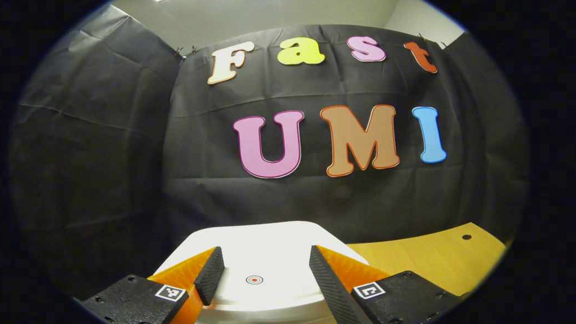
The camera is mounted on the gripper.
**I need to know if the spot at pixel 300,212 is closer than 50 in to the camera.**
yes

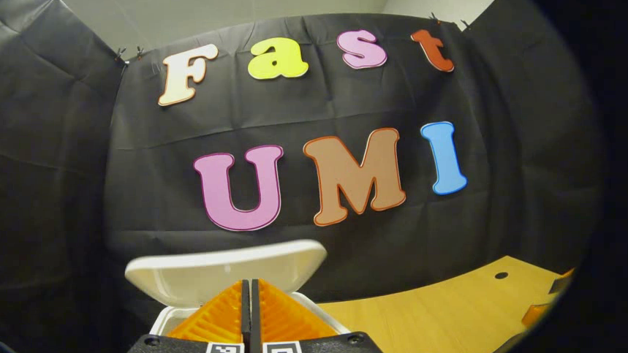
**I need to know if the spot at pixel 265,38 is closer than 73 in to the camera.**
yes

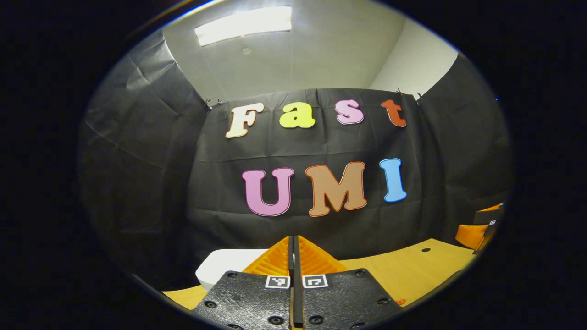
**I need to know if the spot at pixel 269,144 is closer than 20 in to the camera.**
no

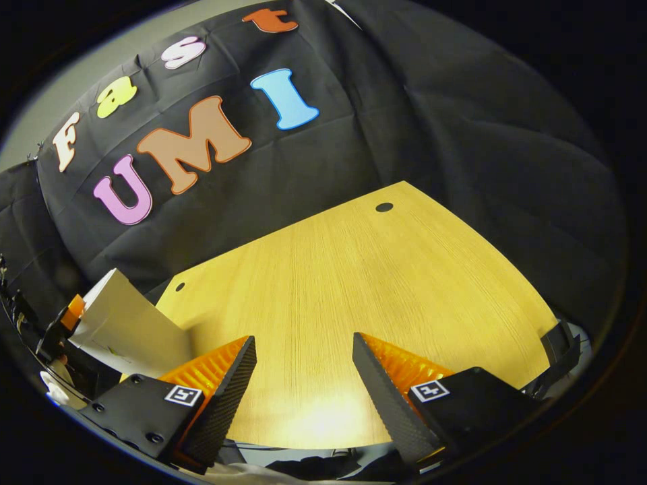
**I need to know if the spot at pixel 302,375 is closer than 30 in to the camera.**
yes

